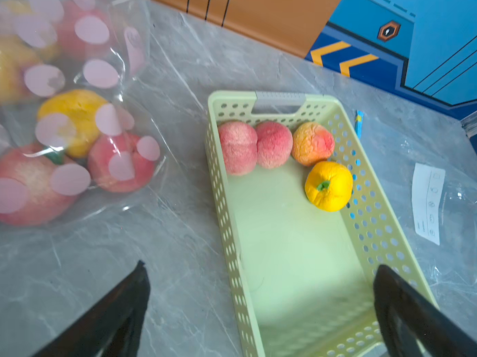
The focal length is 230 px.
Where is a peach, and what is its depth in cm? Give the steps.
Position in the image: (313, 148)
Edge pixels: (296, 160), (326, 129)
Size in pixels = sqrt((326 - 296)**2 + (160 - 129)**2) = 43 px
Physical size ~ 6.2 cm
Depth = focal length * physical size / size in pixels = 230 * 6.2 / 43 = 33.2 cm
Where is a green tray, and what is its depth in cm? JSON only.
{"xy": [304, 256], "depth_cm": 30.7}
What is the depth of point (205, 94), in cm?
37.2
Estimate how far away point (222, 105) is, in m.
0.284
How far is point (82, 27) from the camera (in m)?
0.216
